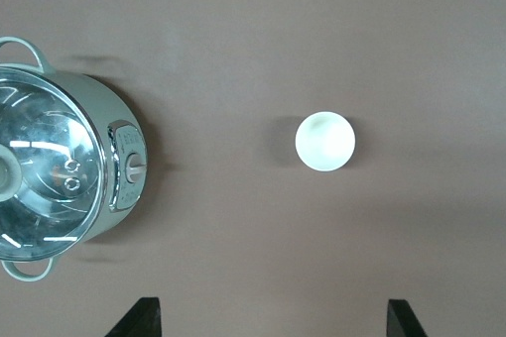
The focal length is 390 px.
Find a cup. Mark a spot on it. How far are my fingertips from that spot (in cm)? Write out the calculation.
Where the fingertips would meet: pixel (273, 320), depth ≈ 16.4 cm
Cup: pixel (324, 140), depth ≈ 51.2 cm
Forward = object depth − fingertip depth = 51.2 − 16.4 = 34.8 cm
Right of the fingertips ≈ 4.6 cm
Down from the fingertips ≈ -10.8 cm
Total distance = √(forward² + right² + down²) = √(34.8² + 4.6² + (-10.8)²) = 36.7 cm
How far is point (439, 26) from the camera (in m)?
0.549
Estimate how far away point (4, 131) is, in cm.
51.1
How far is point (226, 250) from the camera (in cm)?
61.5
